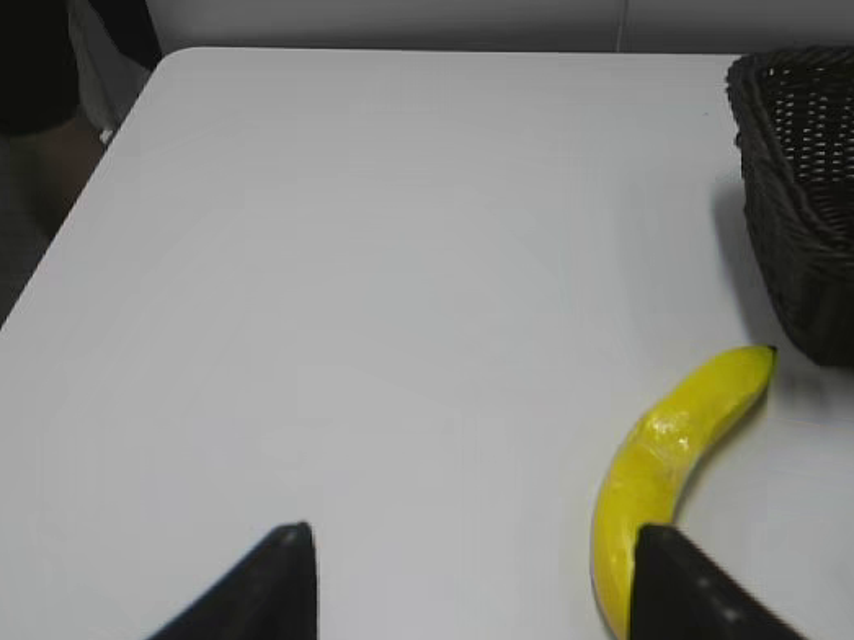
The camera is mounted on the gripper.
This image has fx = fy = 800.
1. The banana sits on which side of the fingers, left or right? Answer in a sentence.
I'd say right.
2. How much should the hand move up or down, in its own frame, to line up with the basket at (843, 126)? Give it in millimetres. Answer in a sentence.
It's 40 mm up.
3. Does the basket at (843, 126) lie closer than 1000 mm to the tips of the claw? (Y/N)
Y
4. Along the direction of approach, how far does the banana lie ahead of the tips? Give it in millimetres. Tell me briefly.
The banana: 209 mm.
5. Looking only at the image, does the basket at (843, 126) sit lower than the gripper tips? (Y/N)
N.
